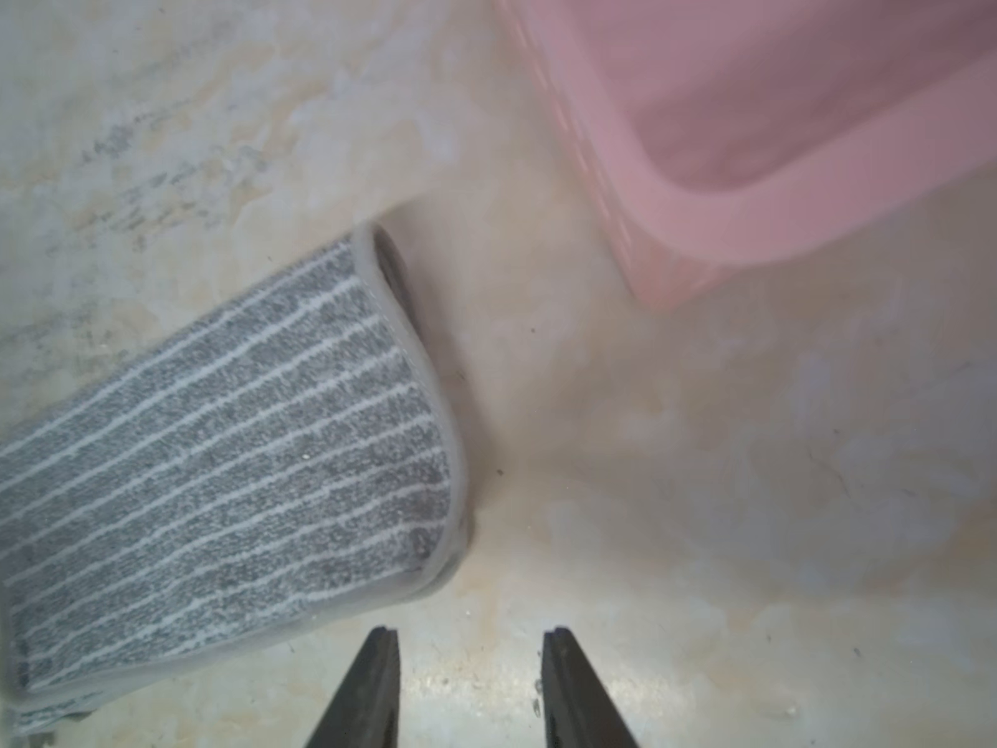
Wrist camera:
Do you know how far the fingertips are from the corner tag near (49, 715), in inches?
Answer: 9.5 in
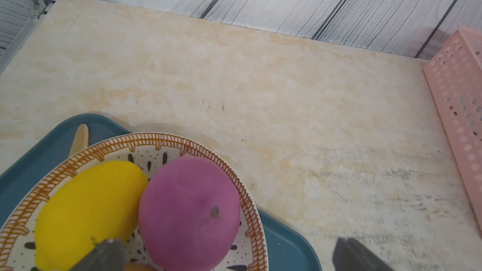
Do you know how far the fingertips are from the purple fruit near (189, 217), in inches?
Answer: 2.6 in
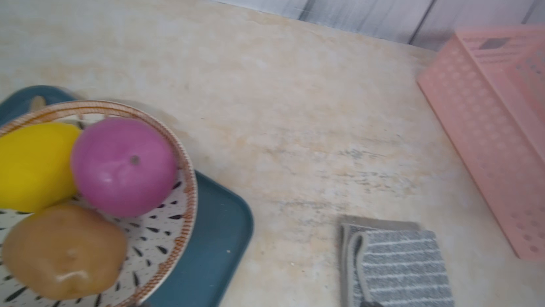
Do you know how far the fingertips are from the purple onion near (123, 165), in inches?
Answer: 5.5 in
